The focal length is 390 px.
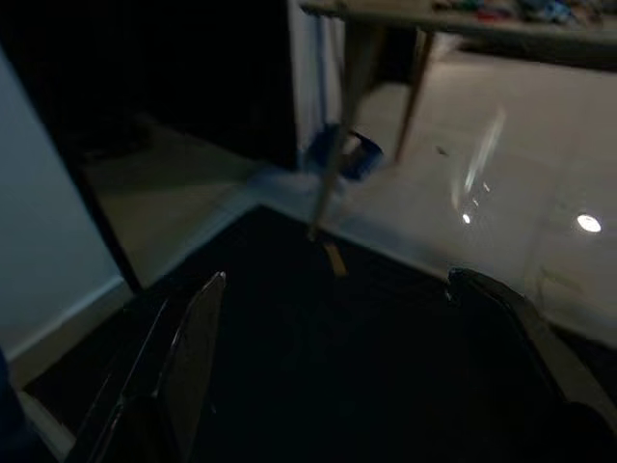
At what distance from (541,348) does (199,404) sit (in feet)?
0.229

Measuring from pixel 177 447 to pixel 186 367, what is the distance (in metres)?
0.014

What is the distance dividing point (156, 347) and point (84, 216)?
3.553 ft

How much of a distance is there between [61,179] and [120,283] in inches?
13.95

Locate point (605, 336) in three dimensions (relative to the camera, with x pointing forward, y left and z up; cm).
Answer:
(94.6, -72.7, -27.2)

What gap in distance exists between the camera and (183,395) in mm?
75

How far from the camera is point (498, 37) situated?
27.46 inches

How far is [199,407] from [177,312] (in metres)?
0.021

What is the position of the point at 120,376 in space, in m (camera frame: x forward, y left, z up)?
(0.068, 0.033, -0.027)

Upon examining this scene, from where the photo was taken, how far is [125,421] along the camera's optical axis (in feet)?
0.205

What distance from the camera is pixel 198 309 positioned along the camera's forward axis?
3.43 inches

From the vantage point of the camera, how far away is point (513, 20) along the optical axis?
0.723 meters

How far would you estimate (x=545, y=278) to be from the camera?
3.638 ft

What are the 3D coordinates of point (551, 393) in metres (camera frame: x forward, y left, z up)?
(0.069, -0.043, -0.030)

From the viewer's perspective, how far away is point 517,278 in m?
1.115

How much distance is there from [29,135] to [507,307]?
1.033 meters

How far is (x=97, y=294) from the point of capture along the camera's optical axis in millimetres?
1114

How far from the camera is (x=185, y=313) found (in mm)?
82
